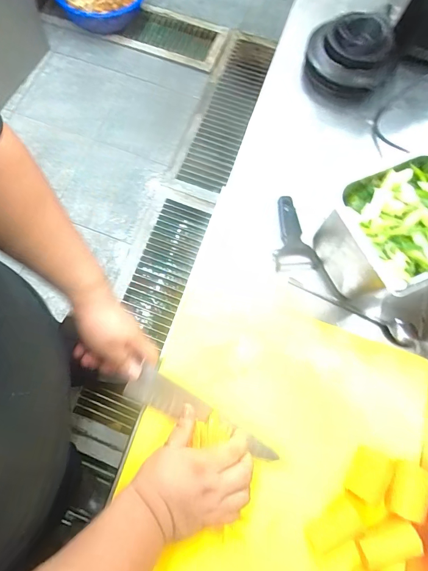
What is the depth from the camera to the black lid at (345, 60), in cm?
67.4
